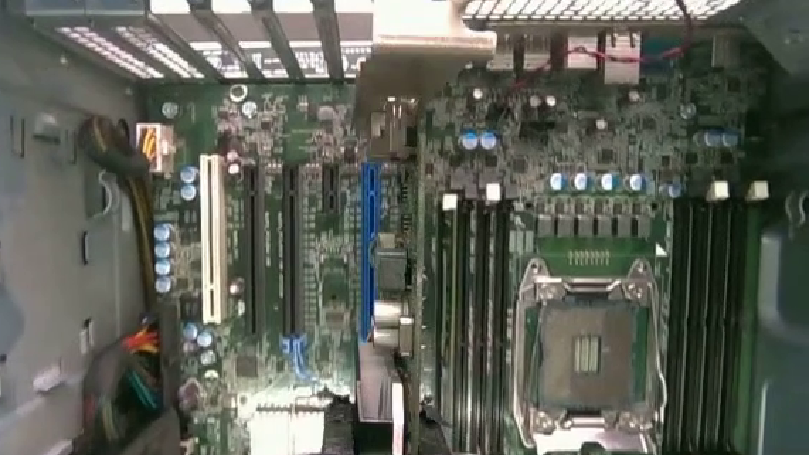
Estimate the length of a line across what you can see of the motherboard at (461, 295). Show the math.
Real size ≈ 30.8 cm
Edge pixels: (164, 302), (748, 289)
Size in pixels = sqrt((748 - 164)^2 + (302 - 289)^2) = 584 px
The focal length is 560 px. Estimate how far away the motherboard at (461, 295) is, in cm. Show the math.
Distance from the camera = focal length * real size / size in pixels = 560 * 30.8 / 584 = 29.5 cm
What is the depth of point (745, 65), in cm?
28.4
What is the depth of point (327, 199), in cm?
28.6
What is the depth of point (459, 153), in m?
0.291
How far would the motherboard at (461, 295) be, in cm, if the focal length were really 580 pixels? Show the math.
Distance from the camera = focal length * real size / size in pixels = 580 * 30.8 / 584 = 30.6 cm
